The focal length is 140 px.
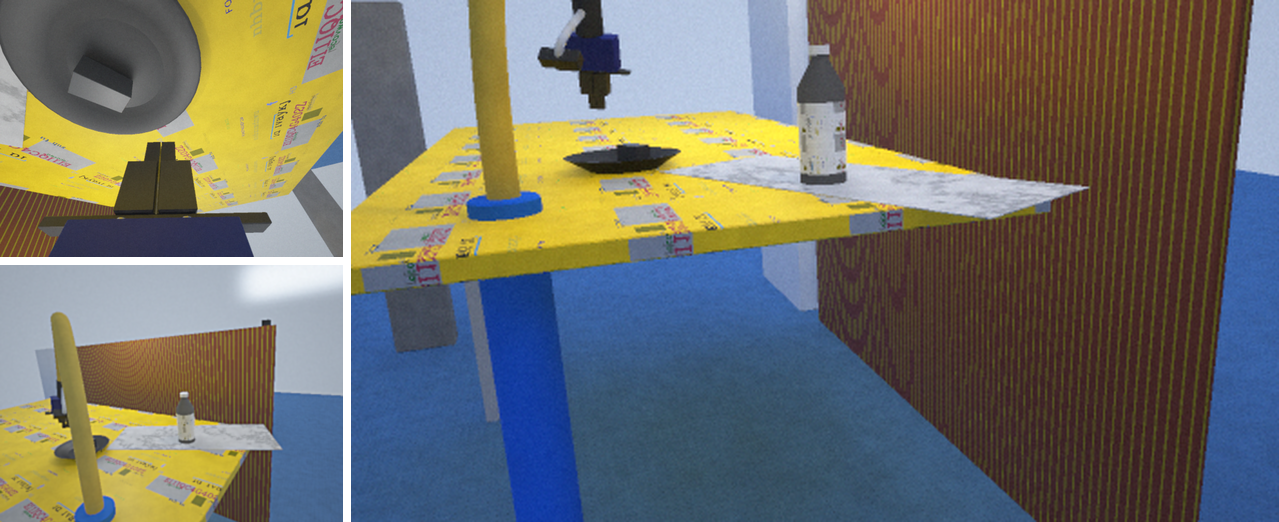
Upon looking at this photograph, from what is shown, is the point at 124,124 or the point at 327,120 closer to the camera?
the point at 124,124

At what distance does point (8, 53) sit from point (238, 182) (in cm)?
72.8

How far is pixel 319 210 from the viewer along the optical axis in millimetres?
1100

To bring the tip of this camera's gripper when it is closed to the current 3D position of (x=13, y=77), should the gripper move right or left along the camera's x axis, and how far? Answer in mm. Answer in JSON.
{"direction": "left", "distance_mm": 182}

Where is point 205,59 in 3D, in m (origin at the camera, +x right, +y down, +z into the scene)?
(0.043, -0.090, 0.185)

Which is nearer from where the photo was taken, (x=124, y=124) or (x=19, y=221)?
(x=124, y=124)

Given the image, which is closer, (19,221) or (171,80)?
(171,80)

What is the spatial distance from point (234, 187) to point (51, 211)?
889 millimetres

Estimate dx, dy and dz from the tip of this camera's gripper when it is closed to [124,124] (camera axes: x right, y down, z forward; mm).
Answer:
(-67, -23, 96)

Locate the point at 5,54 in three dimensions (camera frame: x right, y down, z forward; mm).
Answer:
(-155, -69, 133)

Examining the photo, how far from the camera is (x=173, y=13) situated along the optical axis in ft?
0.415

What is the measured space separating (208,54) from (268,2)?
0.239ft

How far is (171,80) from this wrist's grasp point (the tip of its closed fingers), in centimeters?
9.8

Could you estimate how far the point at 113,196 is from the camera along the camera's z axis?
57.4cm

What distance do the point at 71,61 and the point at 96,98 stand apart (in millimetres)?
52

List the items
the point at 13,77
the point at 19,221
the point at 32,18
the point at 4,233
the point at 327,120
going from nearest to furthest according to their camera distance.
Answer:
the point at 32,18 < the point at 13,77 < the point at 327,120 < the point at 4,233 < the point at 19,221

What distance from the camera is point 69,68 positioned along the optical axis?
0.169m

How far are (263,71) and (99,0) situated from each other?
0.217 metres

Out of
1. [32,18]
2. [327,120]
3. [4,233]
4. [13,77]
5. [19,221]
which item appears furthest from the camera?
[19,221]

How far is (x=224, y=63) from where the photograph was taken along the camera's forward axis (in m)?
0.194

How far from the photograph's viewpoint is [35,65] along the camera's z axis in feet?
0.495

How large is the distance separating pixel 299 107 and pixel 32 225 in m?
1.025

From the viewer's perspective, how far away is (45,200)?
2.266ft

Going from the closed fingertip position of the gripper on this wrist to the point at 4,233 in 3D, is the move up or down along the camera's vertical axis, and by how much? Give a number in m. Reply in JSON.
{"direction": "down", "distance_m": 0.381}

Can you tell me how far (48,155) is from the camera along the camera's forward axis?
0.307 m

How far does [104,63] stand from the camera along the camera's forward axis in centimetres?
16.9

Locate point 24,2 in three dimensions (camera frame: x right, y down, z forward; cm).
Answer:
(-11.5, -9.9, 11.2)
